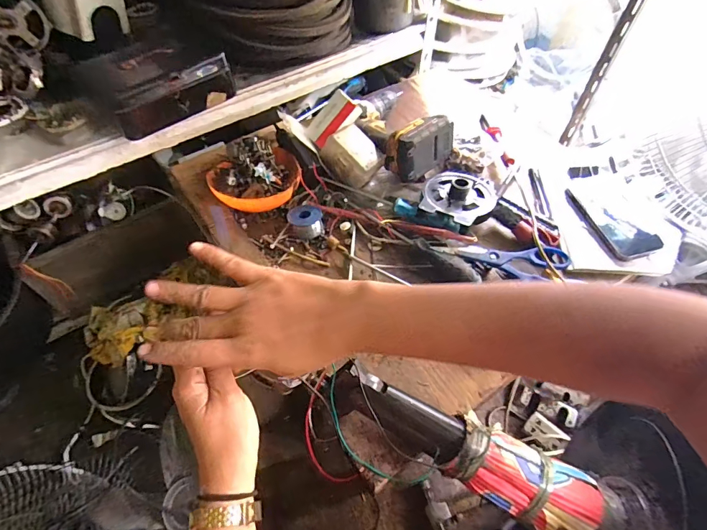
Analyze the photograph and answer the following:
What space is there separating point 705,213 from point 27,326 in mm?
1307

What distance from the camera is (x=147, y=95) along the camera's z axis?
593 mm

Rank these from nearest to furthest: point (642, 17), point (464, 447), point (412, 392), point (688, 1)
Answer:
1. point (464, 447)
2. point (412, 392)
3. point (688, 1)
4. point (642, 17)

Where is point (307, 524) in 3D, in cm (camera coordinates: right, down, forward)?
(-7.9, 44.4, 69.0)

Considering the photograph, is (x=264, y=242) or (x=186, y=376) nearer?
(x=186, y=376)

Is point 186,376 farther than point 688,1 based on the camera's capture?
No

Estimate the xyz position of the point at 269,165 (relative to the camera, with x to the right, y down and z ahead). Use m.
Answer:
(-0.135, -0.159, 0.644)

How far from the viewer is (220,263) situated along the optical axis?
31.8 cm

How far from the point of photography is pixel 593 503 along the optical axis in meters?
0.411

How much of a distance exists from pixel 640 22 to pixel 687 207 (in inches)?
19.08

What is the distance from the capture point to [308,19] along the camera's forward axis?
0.695 meters

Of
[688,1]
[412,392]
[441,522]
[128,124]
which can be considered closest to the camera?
[412,392]

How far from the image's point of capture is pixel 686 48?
0.804 metres

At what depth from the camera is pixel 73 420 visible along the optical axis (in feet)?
2.818

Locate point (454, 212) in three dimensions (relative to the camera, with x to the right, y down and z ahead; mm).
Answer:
(156, -82, 623)

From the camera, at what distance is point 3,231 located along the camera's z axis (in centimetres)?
70.9

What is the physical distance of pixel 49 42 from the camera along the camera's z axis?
2.233ft

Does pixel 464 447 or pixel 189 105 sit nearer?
pixel 464 447

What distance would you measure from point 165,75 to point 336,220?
337 mm

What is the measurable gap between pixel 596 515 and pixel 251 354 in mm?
385

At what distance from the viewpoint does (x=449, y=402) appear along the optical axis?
50.6cm

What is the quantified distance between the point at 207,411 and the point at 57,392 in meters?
0.765

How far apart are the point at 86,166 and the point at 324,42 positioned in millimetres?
459
